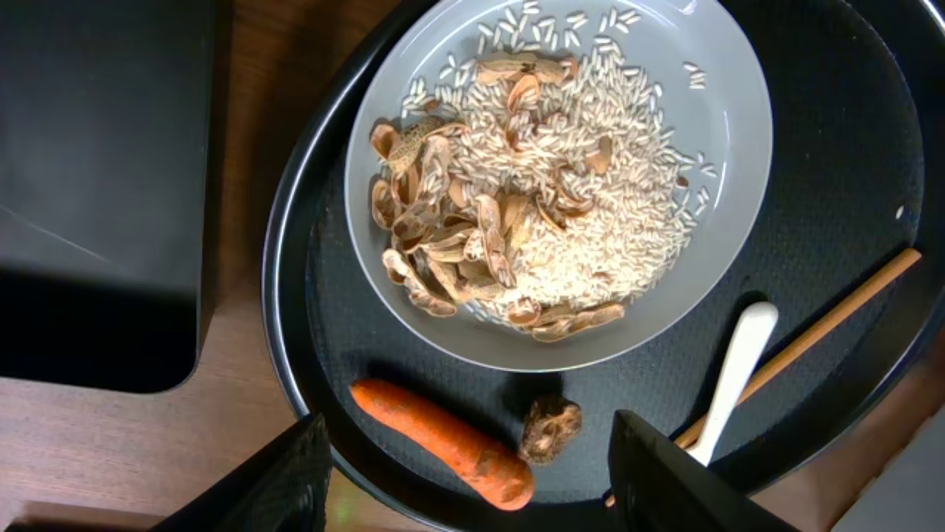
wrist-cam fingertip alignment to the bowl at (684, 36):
Right: 8.7 cm, then up: 7.1 cm
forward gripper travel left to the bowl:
14.6 cm
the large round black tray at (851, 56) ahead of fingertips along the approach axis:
16.3 cm
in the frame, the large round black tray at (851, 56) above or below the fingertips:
Above
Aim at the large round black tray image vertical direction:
Up
